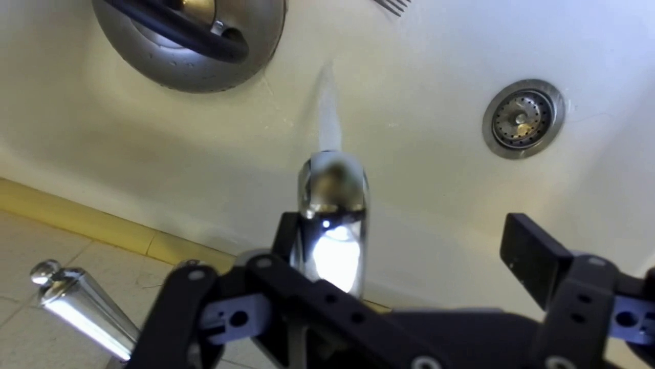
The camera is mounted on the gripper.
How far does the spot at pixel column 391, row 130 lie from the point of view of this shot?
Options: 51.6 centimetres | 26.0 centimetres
51.6 centimetres
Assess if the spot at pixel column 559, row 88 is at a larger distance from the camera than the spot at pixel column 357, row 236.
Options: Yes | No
Yes
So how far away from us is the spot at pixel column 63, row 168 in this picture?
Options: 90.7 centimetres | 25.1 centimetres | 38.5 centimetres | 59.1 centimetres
38.5 centimetres
